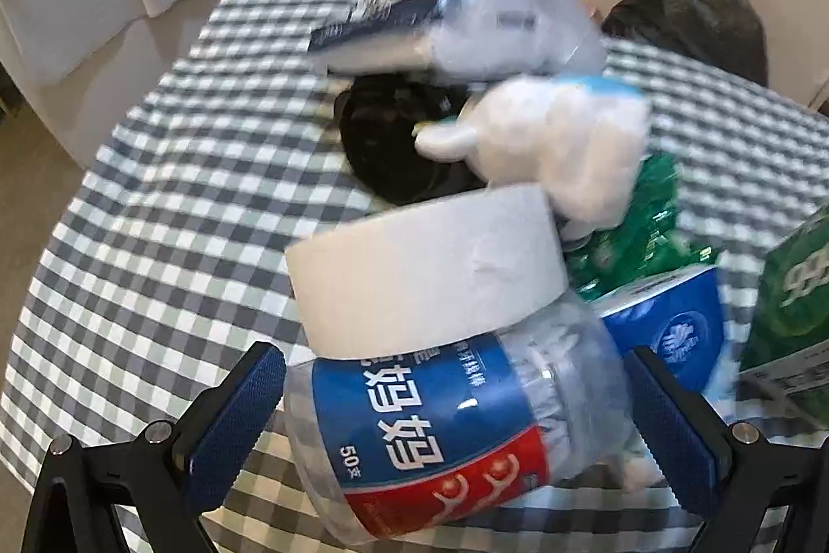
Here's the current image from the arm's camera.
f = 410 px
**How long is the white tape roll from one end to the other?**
about 6.8 cm

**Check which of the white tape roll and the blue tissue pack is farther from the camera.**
the blue tissue pack

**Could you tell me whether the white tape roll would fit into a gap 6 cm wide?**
yep

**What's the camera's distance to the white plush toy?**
about 10.3 cm

